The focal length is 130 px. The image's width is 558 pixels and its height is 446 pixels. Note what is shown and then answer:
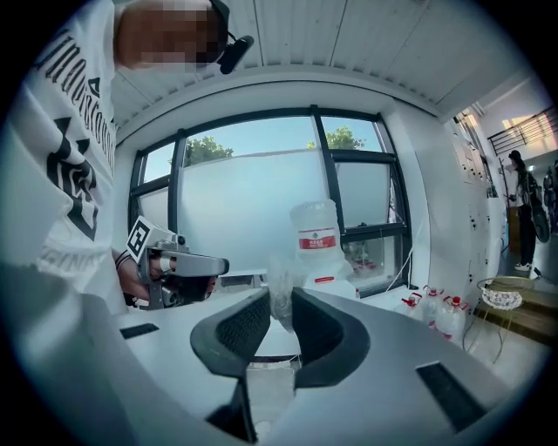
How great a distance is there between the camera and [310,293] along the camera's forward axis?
91 millimetres

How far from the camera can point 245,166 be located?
1302mm

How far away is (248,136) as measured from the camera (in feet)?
4.347

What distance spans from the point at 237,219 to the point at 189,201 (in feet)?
2.075

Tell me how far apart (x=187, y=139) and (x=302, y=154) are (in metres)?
1.498

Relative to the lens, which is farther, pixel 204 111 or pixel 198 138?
pixel 198 138

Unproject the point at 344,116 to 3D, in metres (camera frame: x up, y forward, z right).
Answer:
(1.383, 1.324, 0.812)

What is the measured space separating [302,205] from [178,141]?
177.5cm

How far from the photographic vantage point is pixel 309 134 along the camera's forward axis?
4.304ft

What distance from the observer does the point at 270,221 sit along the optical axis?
1.287m

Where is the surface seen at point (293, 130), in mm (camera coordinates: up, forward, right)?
(1065, 1317, 134)

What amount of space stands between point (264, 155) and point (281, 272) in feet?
4.689

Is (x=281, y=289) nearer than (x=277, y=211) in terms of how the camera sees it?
Yes

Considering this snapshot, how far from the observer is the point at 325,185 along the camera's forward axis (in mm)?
1247

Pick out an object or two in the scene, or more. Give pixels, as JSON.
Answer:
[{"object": "big water bottle", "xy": [318, 237]}]

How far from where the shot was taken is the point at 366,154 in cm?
120.8

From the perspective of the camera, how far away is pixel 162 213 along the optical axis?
4.338ft

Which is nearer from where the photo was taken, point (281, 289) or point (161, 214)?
point (281, 289)
